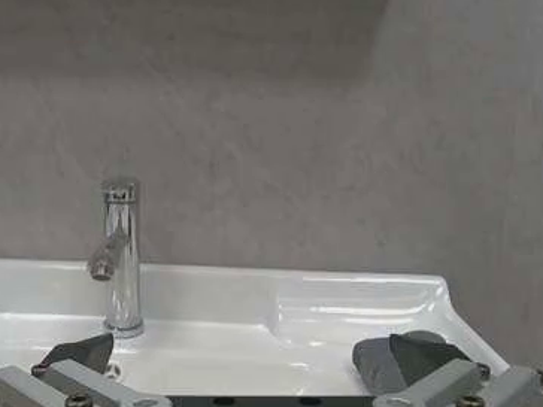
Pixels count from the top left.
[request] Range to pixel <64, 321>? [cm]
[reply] 72.6 centimeters
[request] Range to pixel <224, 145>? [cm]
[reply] 75.0 centimeters
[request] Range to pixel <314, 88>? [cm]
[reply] 74.6 centimeters
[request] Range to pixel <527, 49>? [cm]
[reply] 75.3 centimeters
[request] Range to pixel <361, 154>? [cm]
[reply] 76.1 centimeters
